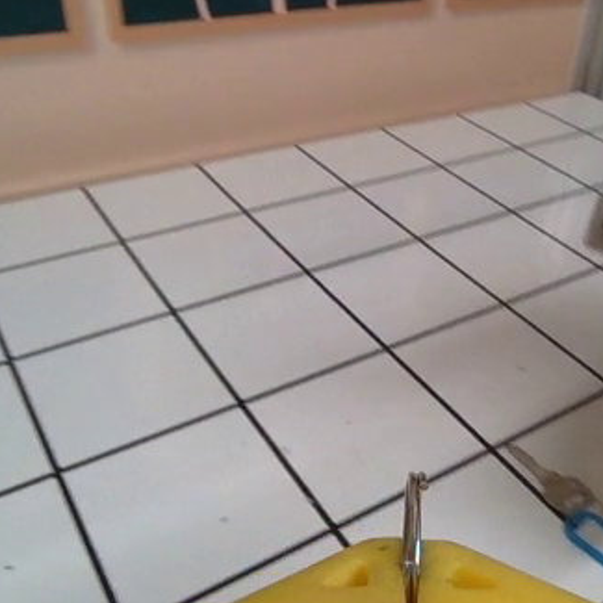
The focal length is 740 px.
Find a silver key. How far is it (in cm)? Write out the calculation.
Position in the image: (564, 492)
Endpoints: (506, 448), (586, 509)
Size in the image = sqrt((586 - 506)^2 + (509 - 448)^2) = 101 px
Actual size: about 5.2 cm
Depth = focal length * actual size / size in the image = 740 * 5.2 / 101 = 38.1 cm
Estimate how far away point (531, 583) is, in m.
0.079
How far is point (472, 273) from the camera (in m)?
0.540
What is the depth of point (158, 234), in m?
0.552
